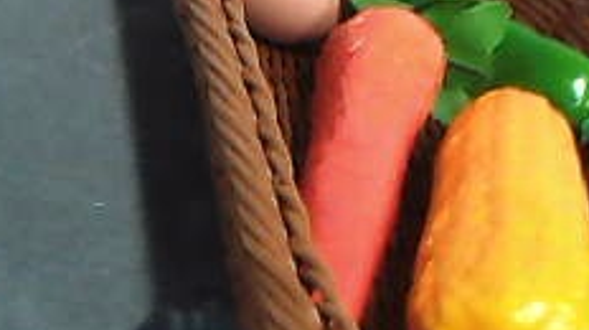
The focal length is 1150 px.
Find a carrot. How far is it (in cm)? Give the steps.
Position in the image: (382, 64)
Edges: (310, 140), (404, 171)
Span in the image = √((404 - 310)² + (171 - 140)²) = 99 px
Real span ≈ 2.8 cm
Depth = focal length · real span / span in the image = 1150 · 2.8 / 99 = 32.5 cm
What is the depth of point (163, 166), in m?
0.354
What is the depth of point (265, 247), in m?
0.239
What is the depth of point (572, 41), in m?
0.451
